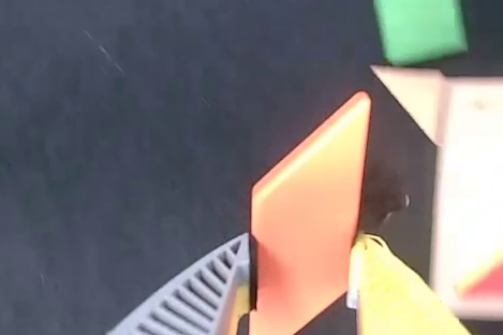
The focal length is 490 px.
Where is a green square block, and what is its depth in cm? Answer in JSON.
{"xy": [422, 18], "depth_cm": 23.0}
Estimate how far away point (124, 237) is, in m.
0.26
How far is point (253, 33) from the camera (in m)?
0.24
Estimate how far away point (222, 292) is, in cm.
10.5
